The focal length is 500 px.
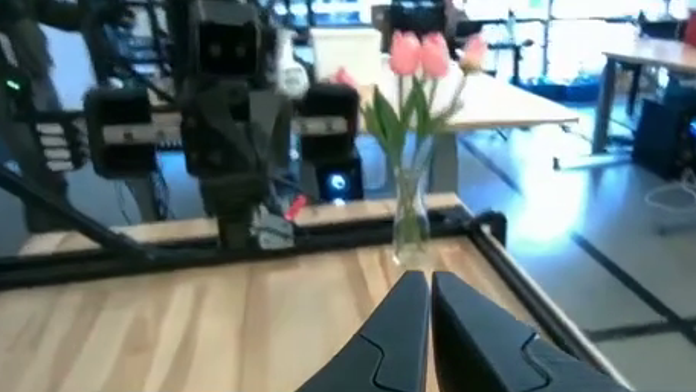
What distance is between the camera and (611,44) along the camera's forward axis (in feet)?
10.052

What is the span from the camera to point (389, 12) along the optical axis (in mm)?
3972

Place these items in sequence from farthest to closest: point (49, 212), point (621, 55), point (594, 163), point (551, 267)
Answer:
point (594, 163) > point (621, 55) > point (551, 267) > point (49, 212)

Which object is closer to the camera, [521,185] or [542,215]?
[542,215]

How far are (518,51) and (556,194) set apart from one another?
1.958 metres

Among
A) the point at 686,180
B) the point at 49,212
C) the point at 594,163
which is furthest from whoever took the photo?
the point at 594,163

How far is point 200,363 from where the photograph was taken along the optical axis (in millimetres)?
561

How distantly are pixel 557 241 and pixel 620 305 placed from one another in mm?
601

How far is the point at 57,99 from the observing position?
1.820 metres

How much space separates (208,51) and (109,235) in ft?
1.539

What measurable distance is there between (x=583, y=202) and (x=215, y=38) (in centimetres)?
301.4

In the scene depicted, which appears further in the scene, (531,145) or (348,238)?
(531,145)

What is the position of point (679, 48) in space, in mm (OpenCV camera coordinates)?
(1976, -884, 2802)

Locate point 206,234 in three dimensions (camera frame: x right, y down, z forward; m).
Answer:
(-0.232, 0.064, 0.846)

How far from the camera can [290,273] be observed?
2.396ft

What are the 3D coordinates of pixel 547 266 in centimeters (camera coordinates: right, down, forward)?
(95.0, 33.4, 228.5)

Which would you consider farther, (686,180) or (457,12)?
(457,12)

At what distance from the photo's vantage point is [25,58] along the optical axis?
173.8 cm

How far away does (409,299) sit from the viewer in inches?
3.45

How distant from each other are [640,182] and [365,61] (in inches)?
82.90

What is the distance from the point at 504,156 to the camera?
3.871 m

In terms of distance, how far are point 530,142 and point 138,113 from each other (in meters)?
4.221

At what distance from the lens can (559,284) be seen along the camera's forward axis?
2125 mm
